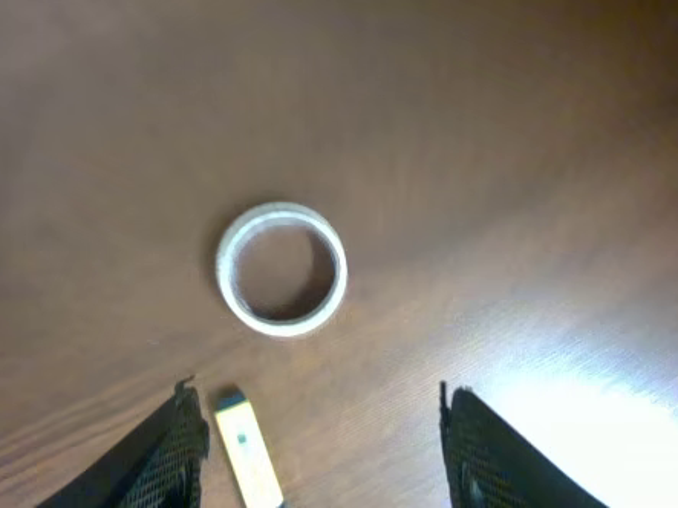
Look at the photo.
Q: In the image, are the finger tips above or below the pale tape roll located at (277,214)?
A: below
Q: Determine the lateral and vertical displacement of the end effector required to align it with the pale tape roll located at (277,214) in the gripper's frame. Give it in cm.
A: 3.8 centimetres left / 7.2 centimetres down
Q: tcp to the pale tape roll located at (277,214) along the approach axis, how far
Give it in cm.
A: 27.0 centimetres
